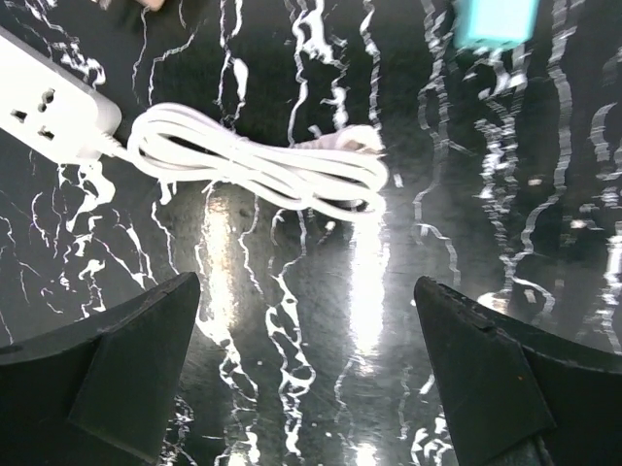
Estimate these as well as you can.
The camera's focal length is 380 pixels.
How far ahead, along the approach direction, is the small teal charger from the gripper fingers?
=> Looks like 173 mm.
lateral offset of the small teal charger from the gripper fingers?
=> For the small teal charger: 112 mm right.
